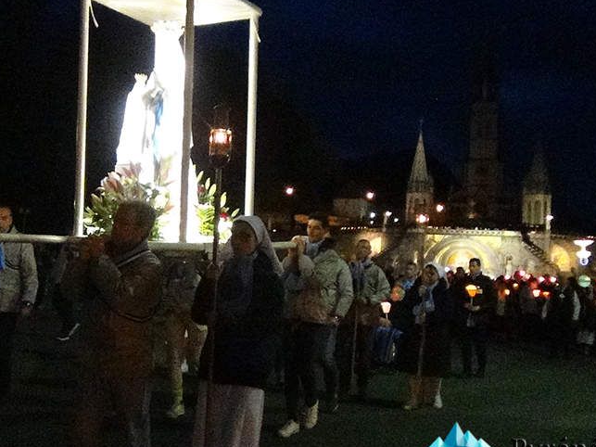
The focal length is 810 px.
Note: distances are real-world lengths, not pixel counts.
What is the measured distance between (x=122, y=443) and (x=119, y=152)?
3.70m

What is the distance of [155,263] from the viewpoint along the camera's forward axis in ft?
15.0

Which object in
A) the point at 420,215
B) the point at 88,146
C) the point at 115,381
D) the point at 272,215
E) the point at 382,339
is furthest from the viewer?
the point at 420,215

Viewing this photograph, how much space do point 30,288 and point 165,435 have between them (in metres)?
2.00

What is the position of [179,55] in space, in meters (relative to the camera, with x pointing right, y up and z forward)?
(-1.39, 1.98, 9.43)

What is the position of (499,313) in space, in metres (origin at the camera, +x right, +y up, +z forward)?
(4.77, -2.15, 19.48)

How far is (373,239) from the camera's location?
241ft

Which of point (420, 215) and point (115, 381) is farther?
point (420, 215)

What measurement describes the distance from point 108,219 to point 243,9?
3052 millimetres

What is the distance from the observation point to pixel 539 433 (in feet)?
25.8

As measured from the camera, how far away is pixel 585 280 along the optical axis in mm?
16314

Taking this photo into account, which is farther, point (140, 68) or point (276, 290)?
point (140, 68)

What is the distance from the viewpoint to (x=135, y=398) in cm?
464

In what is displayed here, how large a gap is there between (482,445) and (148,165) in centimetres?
452

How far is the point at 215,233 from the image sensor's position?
15.8ft

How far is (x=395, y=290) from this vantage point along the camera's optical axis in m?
11.4

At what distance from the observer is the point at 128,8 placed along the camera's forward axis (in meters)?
9.79

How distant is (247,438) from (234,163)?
28909mm

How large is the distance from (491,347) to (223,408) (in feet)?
43.2

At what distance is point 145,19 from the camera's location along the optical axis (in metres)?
10.3

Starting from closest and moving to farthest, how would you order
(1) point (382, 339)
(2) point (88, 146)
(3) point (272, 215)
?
1. (1) point (382, 339)
2. (2) point (88, 146)
3. (3) point (272, 215)

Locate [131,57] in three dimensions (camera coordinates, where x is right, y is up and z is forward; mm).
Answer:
(-5607, 5594, 26887)

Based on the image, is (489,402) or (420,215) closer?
(489,402)
